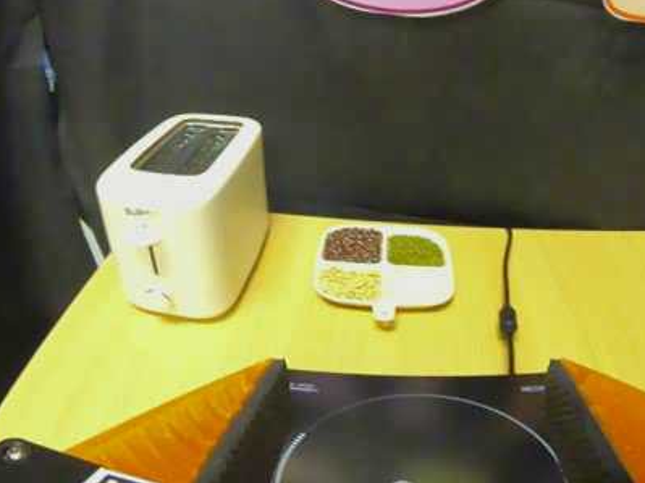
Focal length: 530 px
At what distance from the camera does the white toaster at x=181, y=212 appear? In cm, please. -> around 44.3 cm
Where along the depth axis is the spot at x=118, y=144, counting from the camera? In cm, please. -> around 68.0 cm
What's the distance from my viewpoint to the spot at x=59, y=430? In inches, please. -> around 14.8 in
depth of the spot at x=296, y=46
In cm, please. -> around 55.0 cm
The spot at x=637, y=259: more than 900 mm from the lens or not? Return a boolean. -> false
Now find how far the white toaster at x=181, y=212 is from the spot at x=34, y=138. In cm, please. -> around 41.3 cm
